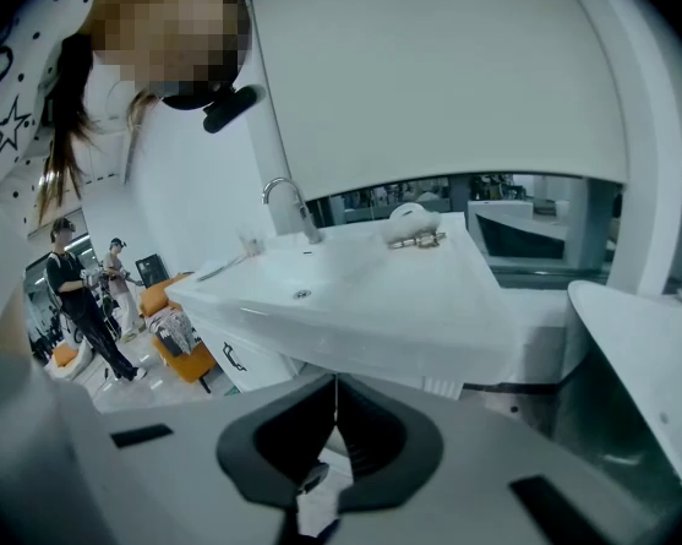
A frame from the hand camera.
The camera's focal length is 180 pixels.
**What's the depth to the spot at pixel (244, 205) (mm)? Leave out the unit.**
868

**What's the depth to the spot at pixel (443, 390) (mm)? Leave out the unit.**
202

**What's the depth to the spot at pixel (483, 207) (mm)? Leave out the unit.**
1229

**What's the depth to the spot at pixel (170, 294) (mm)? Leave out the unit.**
529

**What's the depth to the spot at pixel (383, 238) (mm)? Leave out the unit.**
513

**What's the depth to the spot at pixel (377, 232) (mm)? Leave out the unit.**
590

